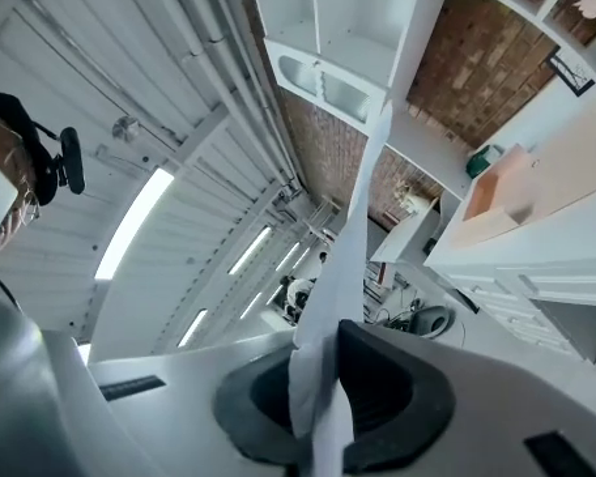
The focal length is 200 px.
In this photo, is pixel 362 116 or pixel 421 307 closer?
pixel 362 116

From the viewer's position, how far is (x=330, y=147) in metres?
1.907

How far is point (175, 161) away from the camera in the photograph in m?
1.639

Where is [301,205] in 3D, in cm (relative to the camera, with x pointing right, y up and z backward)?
(6.4, 73.9, -447.5)

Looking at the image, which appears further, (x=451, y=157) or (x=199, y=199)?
(x=199, y=199)

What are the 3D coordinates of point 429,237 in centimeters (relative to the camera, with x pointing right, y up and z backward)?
(92.8, 0.2, -120.8)

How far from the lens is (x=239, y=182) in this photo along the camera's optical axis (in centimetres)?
300.2

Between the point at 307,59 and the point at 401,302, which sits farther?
the point at 401,302

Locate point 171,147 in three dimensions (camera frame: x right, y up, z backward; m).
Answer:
(-1.234, 0.837, -1.702)

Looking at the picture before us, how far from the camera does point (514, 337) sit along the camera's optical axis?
61.2 centimetres

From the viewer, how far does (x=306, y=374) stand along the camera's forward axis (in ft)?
0.285

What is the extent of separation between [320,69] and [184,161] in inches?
60.33

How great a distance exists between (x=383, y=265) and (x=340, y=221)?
3.367 feet

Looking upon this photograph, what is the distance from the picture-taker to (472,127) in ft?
2.005

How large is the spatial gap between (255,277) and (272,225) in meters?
1.466

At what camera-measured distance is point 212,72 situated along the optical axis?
1161mm

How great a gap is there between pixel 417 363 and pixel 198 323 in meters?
4.685

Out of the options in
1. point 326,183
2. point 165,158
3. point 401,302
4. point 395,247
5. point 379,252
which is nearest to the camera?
point 395,247

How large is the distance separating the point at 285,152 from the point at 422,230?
6.740ft

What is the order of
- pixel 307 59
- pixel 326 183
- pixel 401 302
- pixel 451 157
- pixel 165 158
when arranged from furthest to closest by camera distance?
pixel 326 183 → pixel 401 302 → pixel 165 158 → pixel 451 157 → pixel 307 59

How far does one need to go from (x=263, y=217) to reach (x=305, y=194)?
102.8 centimetres

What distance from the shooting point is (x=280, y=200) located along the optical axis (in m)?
4.221

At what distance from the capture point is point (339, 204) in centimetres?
350.5
